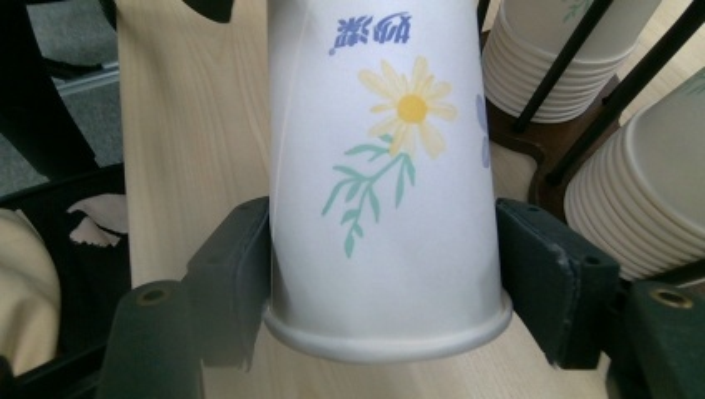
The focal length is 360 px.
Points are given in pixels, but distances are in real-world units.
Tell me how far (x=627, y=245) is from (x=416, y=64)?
14.8 centimetres

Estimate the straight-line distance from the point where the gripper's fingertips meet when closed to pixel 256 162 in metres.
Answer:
0.130

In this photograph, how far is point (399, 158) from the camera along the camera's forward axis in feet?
0.200

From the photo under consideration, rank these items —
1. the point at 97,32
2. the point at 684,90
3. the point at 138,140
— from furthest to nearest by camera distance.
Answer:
the point at 97,32 > the point at 138,140 > the point at 684,90

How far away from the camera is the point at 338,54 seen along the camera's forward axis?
0.207ft

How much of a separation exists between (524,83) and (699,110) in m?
0.087

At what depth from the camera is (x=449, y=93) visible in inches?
2.53

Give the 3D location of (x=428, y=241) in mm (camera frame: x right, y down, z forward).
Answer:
(13, 7, 61)

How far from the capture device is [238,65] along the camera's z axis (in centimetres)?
25.8

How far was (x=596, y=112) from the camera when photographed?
0.730ft

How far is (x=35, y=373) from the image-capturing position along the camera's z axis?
194 mm

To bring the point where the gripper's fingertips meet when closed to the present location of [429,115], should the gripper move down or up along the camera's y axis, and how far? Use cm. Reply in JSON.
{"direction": "up", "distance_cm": 2.1}

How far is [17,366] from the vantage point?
0.195 m

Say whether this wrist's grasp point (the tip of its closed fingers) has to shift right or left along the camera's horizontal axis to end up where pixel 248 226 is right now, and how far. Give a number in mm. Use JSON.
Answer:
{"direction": "left", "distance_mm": 30}

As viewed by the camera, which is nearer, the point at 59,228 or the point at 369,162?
the point at 369,162

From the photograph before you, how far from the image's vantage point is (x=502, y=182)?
211mm

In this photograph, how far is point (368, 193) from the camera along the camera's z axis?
6.1cm

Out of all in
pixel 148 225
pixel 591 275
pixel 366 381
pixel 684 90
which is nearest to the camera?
pixel 591 275

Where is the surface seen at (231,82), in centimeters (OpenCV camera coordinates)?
(-8.3, -8.1, 25.1)

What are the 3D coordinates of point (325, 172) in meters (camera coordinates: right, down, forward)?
(-0.005, -0.005, 0.063)

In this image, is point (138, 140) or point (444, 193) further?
point (138, 140)

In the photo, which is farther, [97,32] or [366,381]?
[97,32]

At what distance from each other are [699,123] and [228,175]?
8.33 inches

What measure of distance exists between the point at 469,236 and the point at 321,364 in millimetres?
130

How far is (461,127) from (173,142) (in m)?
0.210

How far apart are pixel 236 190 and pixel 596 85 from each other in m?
0.206

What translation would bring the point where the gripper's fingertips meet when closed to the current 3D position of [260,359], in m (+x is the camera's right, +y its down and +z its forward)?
(-0.052, 0.069, 0.056)
